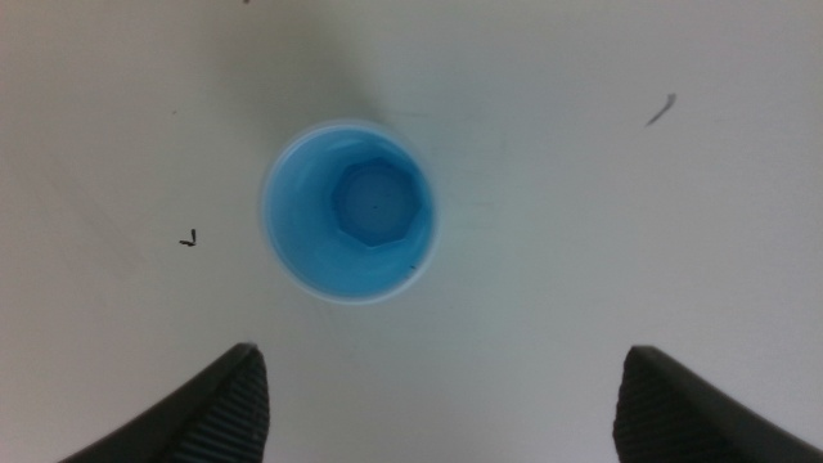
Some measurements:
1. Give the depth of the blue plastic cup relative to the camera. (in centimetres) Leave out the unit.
29.4
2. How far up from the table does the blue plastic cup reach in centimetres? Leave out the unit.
7.5
